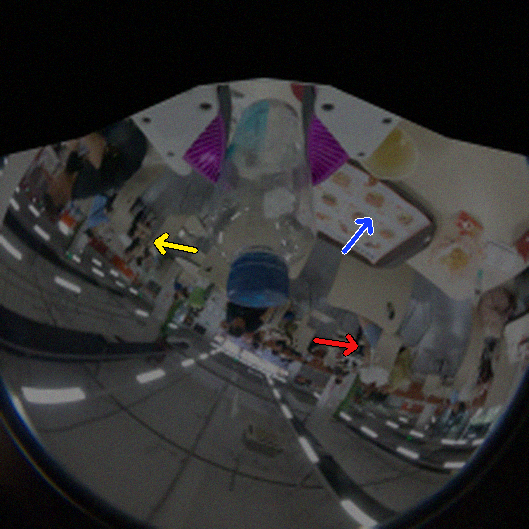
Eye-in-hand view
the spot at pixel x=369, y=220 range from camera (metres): 0.44
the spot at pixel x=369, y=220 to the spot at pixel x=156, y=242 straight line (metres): 1.84
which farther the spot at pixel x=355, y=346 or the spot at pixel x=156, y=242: spot at pixel x=355, y=346
